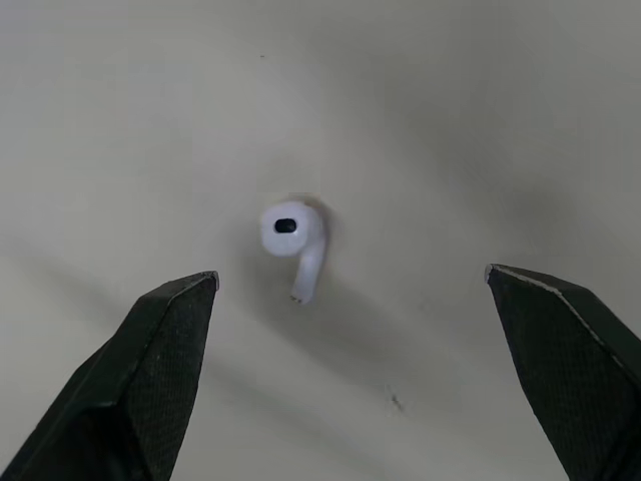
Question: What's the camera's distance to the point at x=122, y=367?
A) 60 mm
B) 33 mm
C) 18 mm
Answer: A)

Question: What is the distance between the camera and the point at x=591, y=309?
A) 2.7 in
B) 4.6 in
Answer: A)

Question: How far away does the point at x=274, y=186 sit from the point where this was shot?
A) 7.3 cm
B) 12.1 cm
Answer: B)

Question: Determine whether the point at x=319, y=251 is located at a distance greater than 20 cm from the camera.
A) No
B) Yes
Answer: A)

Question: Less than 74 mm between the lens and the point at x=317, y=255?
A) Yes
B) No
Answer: B)

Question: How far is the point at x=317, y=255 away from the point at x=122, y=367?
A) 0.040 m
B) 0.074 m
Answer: B)

